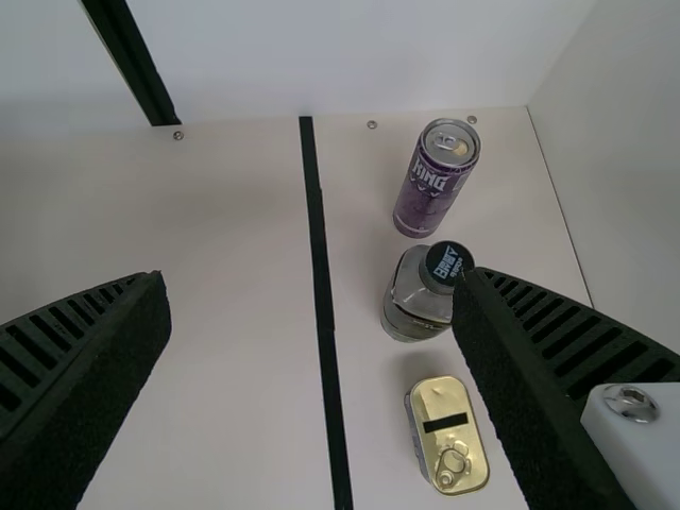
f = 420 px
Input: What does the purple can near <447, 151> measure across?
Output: Something like 5.1 centimetres.
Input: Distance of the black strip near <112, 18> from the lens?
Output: Roughly 40.4 centimetres.
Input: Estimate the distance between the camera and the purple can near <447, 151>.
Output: The purple can near <447, 151> sits about 37.1 centimetres away.
